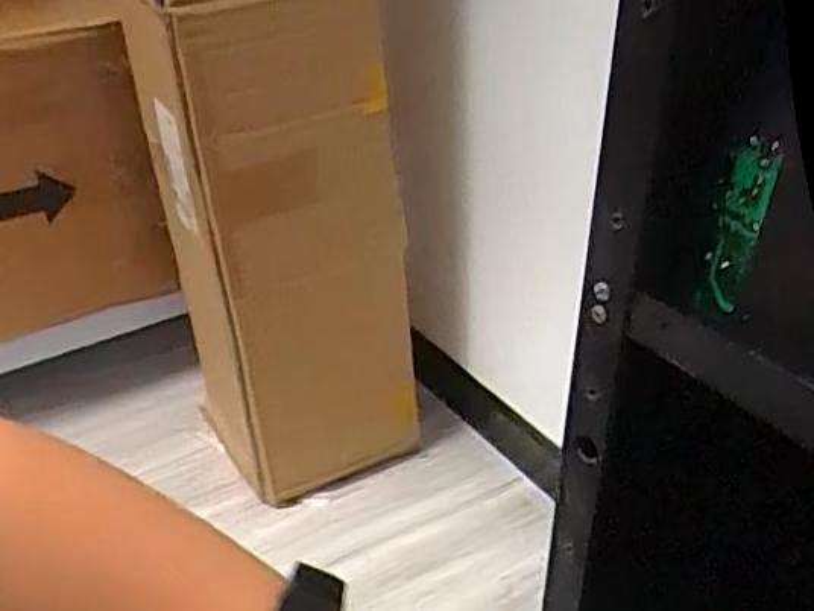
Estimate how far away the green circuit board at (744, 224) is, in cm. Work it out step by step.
Endpoints: (769, 139), (717, 309)
Real size ≈ 6.1 cm
Apparent size = √((769 − 717)² + (309 − 139)²) = 178 px
Focal length ≈ 850 px
Distance from the camera = focal length × real size ÷ apparent size = 850 × 6.1 ÷ 178 = 29.1 cm
